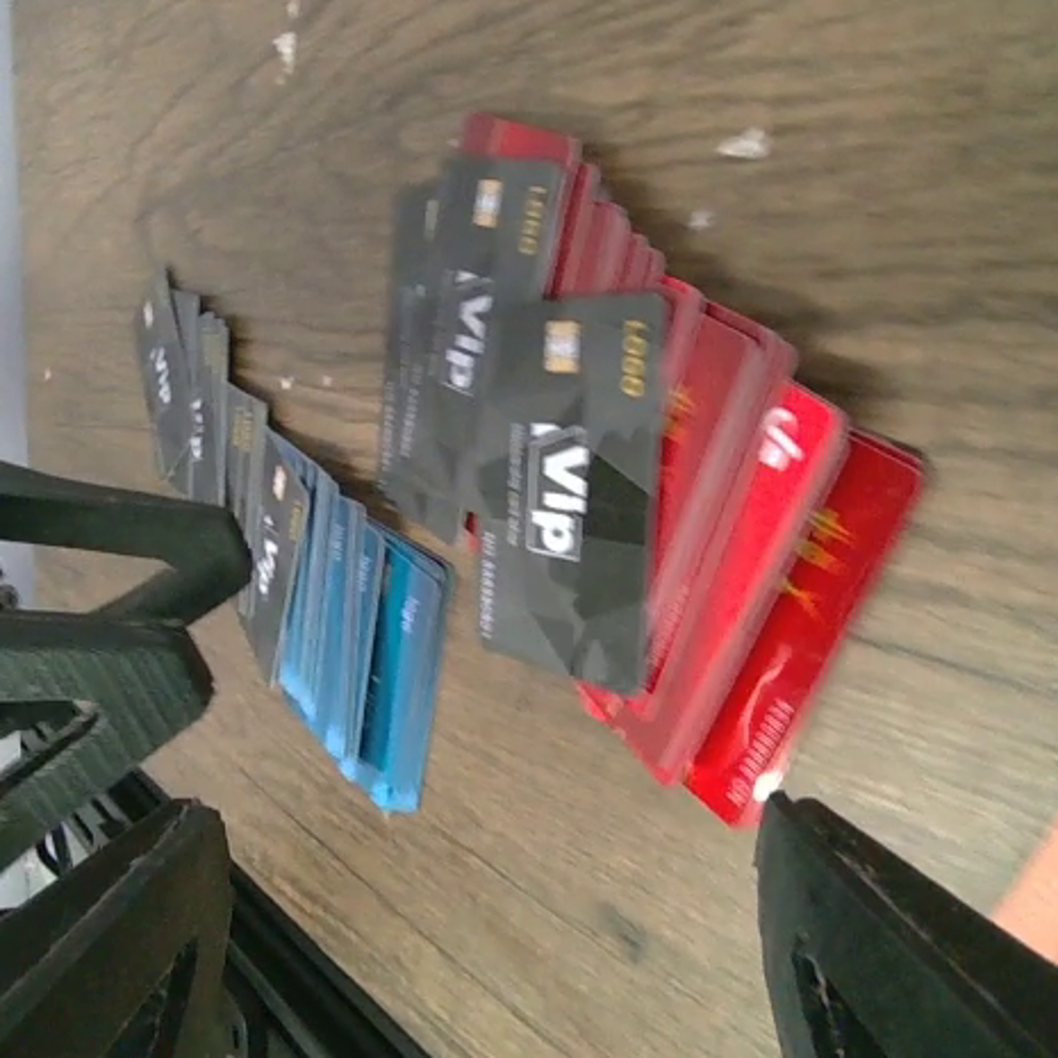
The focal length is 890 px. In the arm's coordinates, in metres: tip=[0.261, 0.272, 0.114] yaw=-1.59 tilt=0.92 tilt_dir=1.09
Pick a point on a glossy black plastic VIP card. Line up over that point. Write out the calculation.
Glossy black plastic VIP card: pixel (569, 426)
Spot straight below the gripper: (916, 694)
Gap right in the picture ≈ -0.072 m
Gap up in the picture ≈ 0.050 m
Picture right, in the arm's axes = (cos(yaw), sin(yaw)) = (cos(-1.59), sin(-1.59)) = (-0.019, -1.000)
Picture up, in the arm's axes = (-sin(yaw), cos(yaw)) = (1.000, -0.019)
Move = gap right × picture right + gap up × picture up = -0.072 × (-0.019, -1.000) + 0.050 × (1.000, -0.019) = (0.051, 0.071) m
Goal = tip + move = (0.261, 0.272) + (0.051, 0.071) = (0.312, 0.343) m
Length of the move = √(0.051² + 0.071²) = 0.087 m
Already lined up (within 0.02 m)? 0.087 ≥ 0.02, so no
